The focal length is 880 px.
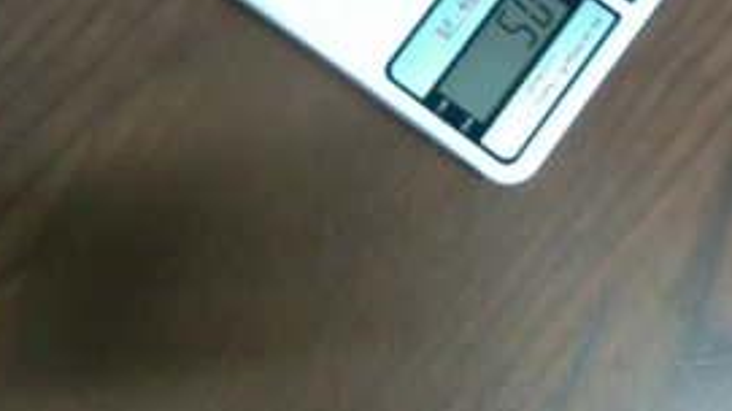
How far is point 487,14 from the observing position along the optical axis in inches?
12.13

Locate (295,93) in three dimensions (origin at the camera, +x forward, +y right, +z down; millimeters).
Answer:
(333, -24, -41)

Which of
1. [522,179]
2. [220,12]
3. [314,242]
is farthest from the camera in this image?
[220,12]

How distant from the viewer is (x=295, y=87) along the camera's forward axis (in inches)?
13.14

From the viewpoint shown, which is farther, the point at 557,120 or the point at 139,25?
the point at 139,25

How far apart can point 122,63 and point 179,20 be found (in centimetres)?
2.6

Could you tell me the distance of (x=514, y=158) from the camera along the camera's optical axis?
11.88 inches

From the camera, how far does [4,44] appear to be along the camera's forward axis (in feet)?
1.161

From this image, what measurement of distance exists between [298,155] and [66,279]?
0.095 m

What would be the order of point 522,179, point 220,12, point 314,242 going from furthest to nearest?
point 220,12
point 314,242
point 522,179

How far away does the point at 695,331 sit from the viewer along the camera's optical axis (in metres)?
0.296

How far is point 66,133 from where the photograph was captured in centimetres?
34.4

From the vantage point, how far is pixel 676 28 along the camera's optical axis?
1.038 feet

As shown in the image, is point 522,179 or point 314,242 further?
point 314,242

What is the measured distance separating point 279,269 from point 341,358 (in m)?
0.039

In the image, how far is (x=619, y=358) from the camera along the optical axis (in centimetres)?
29.8

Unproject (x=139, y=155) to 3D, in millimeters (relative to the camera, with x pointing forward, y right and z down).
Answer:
(338, -82, -18)

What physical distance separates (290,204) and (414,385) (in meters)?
0.079

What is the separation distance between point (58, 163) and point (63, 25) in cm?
5.3

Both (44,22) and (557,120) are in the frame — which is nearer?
(557,120)

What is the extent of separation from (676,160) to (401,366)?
124 millimetres

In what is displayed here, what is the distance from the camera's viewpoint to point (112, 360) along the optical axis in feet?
1.068

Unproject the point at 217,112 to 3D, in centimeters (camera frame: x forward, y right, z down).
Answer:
(33.7, -5.3, -3.4)
